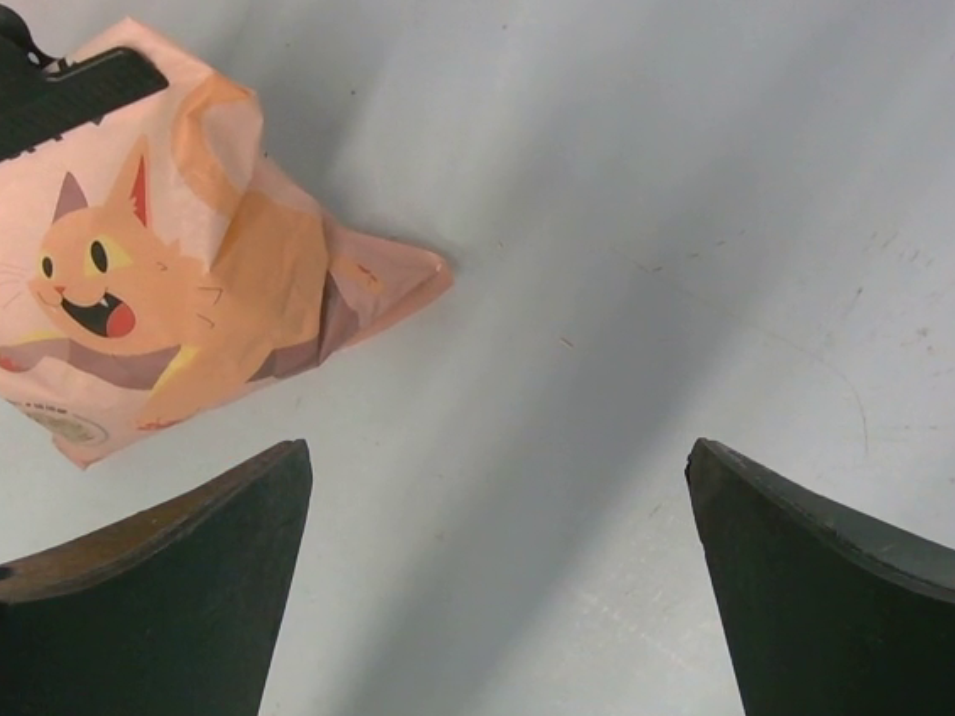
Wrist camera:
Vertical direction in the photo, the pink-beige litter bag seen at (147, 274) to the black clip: up.
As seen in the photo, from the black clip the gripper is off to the right.
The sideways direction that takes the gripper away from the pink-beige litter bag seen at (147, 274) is right.
